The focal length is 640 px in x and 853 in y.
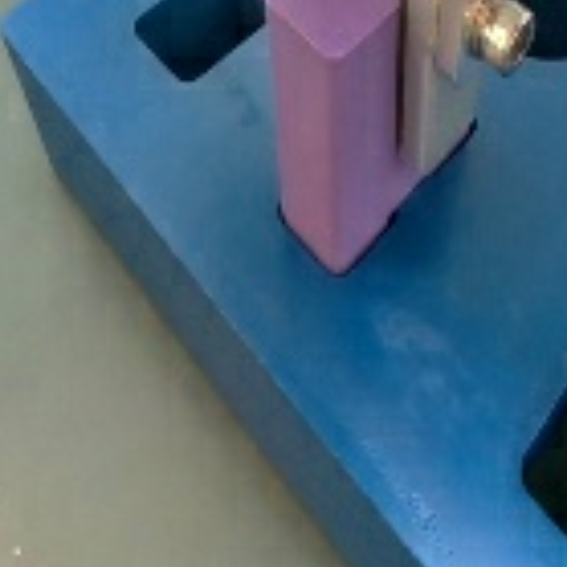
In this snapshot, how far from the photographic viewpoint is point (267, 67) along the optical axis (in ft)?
0.593

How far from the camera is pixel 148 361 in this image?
7.92 inches

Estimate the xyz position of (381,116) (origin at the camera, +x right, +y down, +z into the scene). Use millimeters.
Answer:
(21, -26, 131)

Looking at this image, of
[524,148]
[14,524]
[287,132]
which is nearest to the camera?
[287,132]

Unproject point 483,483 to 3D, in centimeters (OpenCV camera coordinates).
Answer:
(4.1, 3.0, 12.7)

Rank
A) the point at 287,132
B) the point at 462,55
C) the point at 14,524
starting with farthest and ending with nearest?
the point at 14,524 > the point at 287,132 > the point at 462,55

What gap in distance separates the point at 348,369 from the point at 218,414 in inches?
2.49

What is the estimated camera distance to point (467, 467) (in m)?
0.129

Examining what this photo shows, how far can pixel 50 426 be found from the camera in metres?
0.195

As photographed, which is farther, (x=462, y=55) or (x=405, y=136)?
(x=405, y=136)

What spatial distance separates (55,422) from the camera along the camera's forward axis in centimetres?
19.5

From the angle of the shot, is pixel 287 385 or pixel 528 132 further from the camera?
pixel 528 132

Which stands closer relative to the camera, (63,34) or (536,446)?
(536,446)

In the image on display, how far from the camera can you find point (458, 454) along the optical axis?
0.130 meters

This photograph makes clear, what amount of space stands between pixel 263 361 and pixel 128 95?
74mm

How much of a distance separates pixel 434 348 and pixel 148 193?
77mm

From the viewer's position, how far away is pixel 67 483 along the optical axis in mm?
187

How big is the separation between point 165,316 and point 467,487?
0.354ft

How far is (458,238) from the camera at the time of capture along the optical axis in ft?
0.499

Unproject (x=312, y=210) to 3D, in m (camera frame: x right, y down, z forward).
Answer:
(0.007, -0.013, 0.144)

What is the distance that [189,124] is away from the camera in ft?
0.568

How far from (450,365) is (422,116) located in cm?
4.1

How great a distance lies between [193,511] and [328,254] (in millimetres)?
71
